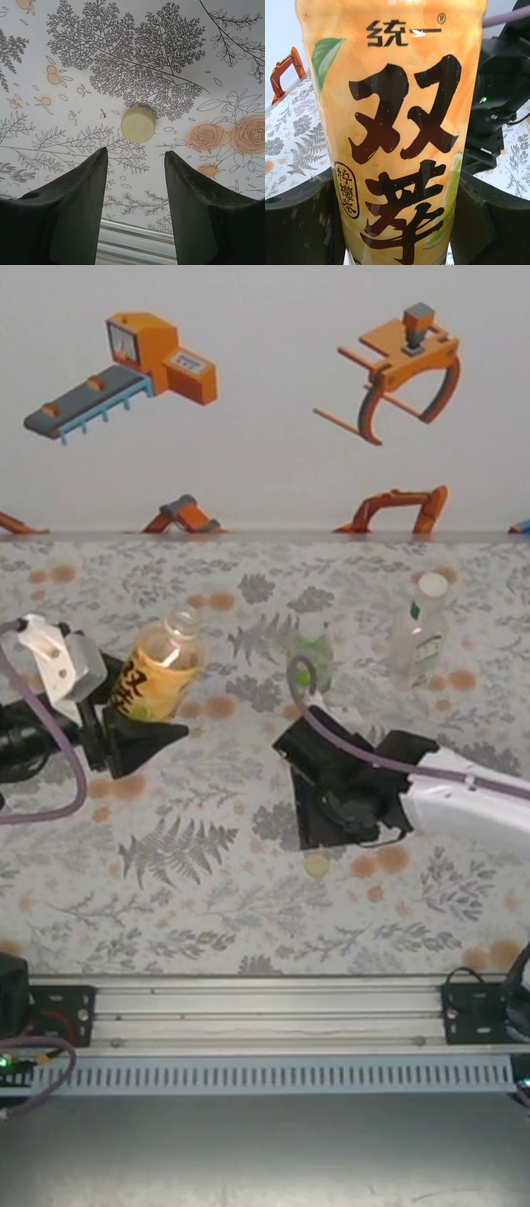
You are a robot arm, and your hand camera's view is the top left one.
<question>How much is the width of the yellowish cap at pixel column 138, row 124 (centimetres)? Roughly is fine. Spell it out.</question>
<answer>three centimetres</answer>
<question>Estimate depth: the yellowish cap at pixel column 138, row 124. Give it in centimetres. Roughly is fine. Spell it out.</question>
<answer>nineteen centimetres</answer>
